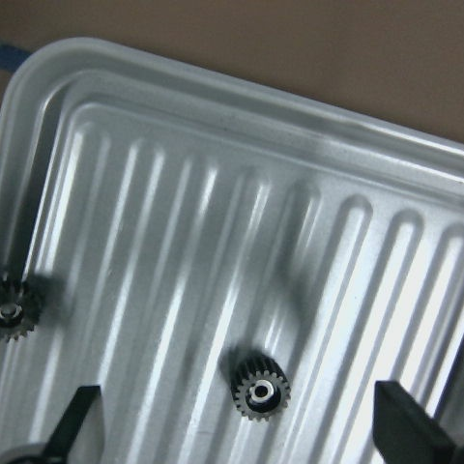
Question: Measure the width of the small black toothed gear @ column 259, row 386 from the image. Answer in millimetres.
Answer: 21 mm

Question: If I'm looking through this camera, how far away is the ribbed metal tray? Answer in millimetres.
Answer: 168 mm

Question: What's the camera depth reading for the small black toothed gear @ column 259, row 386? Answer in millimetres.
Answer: 170 mm

